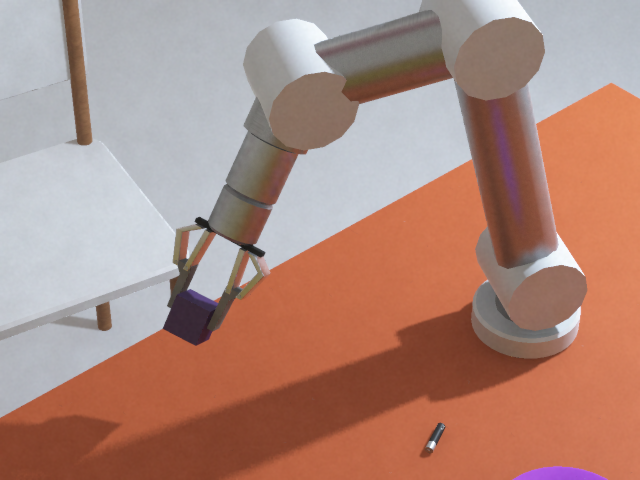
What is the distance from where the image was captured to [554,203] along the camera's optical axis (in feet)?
7.677

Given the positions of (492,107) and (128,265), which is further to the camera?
(128,265)

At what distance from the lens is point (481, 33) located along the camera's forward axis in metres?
1.760

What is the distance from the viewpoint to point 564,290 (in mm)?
2044

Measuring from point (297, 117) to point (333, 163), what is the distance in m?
1.893

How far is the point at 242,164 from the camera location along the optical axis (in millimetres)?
1899

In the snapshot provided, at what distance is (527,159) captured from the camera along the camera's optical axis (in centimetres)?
191.7

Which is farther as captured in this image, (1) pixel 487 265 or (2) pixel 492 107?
(1) pixel 487 265

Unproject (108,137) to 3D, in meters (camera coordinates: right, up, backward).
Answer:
(-0.488, 0.237, -3.822)

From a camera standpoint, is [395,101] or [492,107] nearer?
[492,107]

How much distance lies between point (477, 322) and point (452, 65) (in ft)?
1.458

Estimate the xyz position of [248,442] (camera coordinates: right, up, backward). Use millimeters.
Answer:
(-86, -243, -1982)

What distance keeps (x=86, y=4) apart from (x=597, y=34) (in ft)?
4.293

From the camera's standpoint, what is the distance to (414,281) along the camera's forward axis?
221.0cm

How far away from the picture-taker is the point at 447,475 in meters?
1.942

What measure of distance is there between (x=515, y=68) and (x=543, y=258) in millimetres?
310

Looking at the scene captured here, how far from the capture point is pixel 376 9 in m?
4.256

